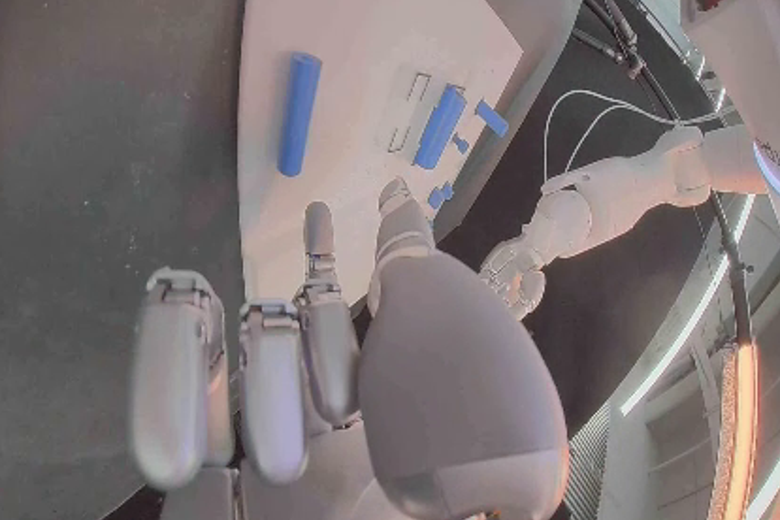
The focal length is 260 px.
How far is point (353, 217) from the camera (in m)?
0.24
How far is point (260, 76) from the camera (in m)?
0.09
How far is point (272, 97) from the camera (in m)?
0.10
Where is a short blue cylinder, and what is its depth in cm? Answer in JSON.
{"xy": [304, 68], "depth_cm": 9.3}
